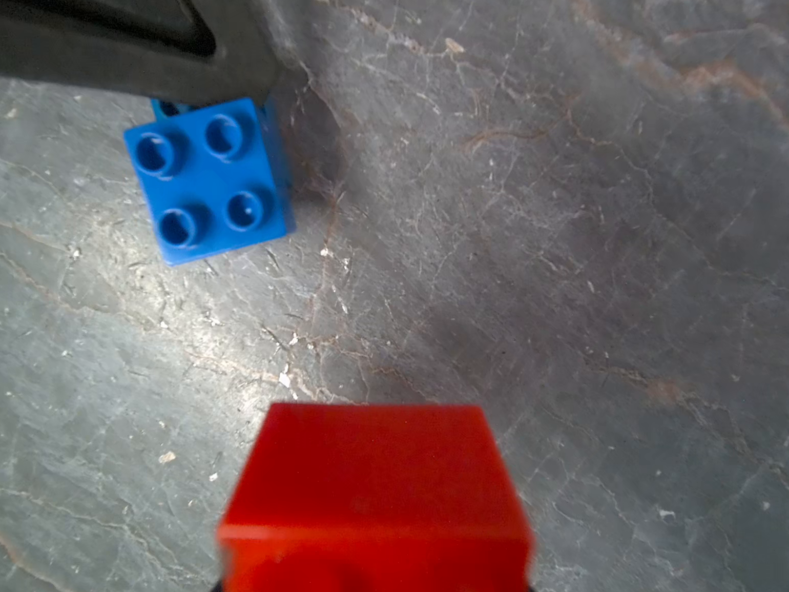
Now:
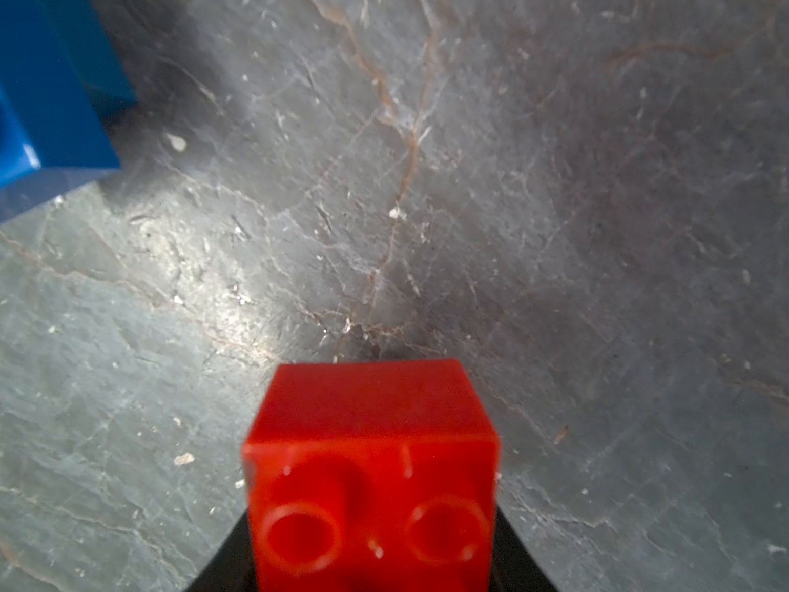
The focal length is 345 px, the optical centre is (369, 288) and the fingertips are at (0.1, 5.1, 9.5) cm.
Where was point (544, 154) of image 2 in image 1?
[428, 206]
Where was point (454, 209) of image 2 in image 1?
[367, 247]
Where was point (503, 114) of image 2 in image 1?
[395, 180]
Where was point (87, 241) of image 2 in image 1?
[96, 283]
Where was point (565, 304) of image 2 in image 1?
[459, 314]
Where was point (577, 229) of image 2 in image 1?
[459, 257]
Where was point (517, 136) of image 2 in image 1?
[407, 195]
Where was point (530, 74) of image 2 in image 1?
[411, 153]
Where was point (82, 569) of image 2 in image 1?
[77, 566]
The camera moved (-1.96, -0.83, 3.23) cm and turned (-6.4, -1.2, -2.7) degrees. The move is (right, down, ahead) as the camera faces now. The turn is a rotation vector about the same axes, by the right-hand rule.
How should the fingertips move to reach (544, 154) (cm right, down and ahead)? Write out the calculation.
Match in image 1: (428, 206)
Lens distortion: small
Corrected for the turn = (428, 206) rotated by (6.4, 1.2, 2.7) degrees = (442, 167)
Disparity in x = 442 - 544 = -102 px
Pixels from centre = 442 - 369 = 73 px
Depth = (focal length × move right - pixels from centre × move ahead) / disparity = (345 × (-1.96) - 73 × 3.23) / (-102) = (-676.2 - 235.79) / (-102) = -911.99 / (-102) = 8.9 cm
Right of the camera ≈ 4.5 cm
Down from the camera ≈ -3.2 cm
From the fingertips = (right, down, depth) - fingertips = (4.5, -3.2, 8.9) - (0.1, 5.1, 9.5) = (4.4, -8.3, -0.6) cm
Between the fingers? no
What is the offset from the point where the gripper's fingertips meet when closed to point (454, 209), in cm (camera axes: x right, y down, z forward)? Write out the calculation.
Match in image 1: (367, 247)
Lens distortion: small
Corrected for the turn = (367, 247) rotated by (6.4, 1.2, 2.7) degrees = (377, 207)
Disparity in x = 377 - 454 = -77 px
Pixels from centre = 377 - 369 = 8 px
Depth = (focal length × move right - pixels from centre × move ahead) / disparity = (345 × (-1.96) - 8 × 3.23) / (-77) = (-676.2 - 25.84) / (-77) = -702.04 / (-77) = 9.1 cm
Right of the camera ≈ 2.2 cm
Down from the camera ≈ -1.9 cm
From the fingertips = (right, down, depth) - fingertips = (2.2, -1.9, 9.1) - (0.1, 5.1, 9.5) = (2.1, -7.0, -0.4) cm
Between the fingers? no
